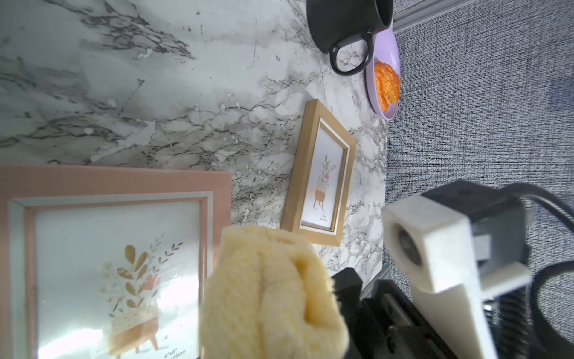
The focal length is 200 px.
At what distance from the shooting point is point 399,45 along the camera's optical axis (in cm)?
61.9

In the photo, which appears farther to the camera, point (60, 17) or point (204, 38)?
point (204, 38)

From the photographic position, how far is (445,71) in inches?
21.62

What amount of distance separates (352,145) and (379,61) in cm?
24.0

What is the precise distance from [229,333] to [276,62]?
0.26 meters

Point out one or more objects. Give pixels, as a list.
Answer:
- cloth (270, 295)

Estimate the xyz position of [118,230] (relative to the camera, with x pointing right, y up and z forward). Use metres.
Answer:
(-0.123, -0.032, 0.142)

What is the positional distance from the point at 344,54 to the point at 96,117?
37.2cm

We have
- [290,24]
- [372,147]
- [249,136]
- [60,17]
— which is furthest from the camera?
[372,147]

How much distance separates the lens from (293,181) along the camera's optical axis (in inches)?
10.86

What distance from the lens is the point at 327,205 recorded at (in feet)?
1.14

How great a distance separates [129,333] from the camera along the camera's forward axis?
0.15 metres

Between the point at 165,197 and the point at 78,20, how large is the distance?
11.6 cm

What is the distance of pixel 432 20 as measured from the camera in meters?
0.56

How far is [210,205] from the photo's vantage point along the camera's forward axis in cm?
18.5

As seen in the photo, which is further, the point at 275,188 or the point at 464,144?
the point at 464,144

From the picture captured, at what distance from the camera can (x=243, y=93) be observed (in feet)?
0.72

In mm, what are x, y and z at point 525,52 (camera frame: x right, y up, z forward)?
(531, 276, 455)
